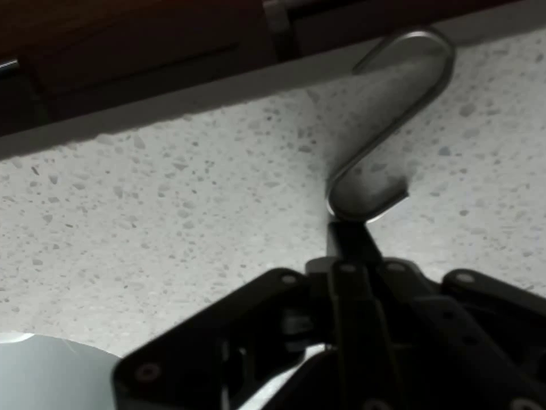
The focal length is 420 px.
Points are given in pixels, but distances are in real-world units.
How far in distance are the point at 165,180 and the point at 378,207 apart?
0.085 metres

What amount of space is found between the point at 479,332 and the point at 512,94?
0.082 m

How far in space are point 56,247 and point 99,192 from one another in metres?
0.044

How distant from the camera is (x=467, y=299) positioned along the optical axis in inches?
4.53

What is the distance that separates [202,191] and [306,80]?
6.0cm

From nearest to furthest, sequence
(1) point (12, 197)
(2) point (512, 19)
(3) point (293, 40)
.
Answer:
(2) point (512, 19) → (1) point (12, 197) → (3) point (293, 40)

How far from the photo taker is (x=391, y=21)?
0.599 feet

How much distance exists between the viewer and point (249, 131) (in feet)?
0.494

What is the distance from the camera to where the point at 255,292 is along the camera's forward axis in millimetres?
114

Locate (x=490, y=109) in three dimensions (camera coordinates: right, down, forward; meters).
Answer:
(0.071, -0.031, 0.137)

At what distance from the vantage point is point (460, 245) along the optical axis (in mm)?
168

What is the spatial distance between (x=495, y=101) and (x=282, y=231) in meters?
0.090

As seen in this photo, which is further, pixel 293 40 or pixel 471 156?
pixel 293 40

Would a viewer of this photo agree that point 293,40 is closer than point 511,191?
No

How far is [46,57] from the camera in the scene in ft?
1.340

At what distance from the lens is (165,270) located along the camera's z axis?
196 mm

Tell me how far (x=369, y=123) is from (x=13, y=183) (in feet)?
0.488

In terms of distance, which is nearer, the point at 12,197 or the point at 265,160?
the point at 265,160

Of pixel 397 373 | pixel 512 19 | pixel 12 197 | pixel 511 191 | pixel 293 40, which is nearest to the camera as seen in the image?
pixel 397 373

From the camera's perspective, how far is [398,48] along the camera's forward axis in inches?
5.21

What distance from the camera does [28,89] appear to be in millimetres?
409

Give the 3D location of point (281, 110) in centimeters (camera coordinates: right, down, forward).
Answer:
(0.3, -3.3, 14.5)

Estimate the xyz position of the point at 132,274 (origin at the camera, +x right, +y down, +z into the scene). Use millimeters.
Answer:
(-68, 33, 200)
